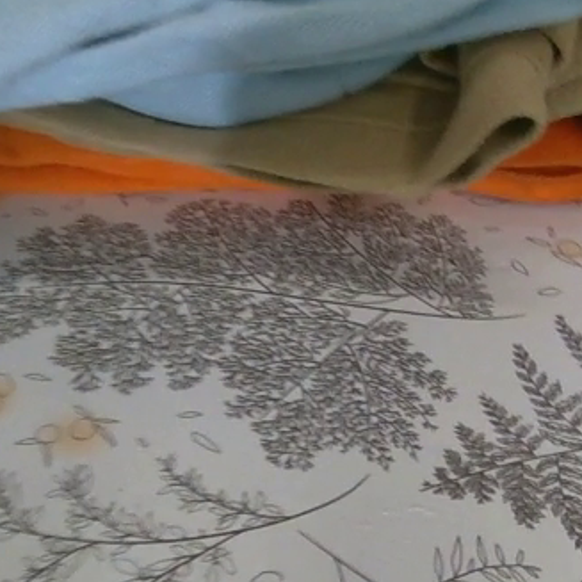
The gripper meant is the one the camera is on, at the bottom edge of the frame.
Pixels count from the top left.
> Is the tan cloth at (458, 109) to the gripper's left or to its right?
Should be right.
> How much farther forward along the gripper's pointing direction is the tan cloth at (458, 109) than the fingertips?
About 10.1 centimeters.
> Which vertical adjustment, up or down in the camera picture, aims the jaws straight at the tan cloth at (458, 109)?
Up, toward the tan cloth at (458, 109).
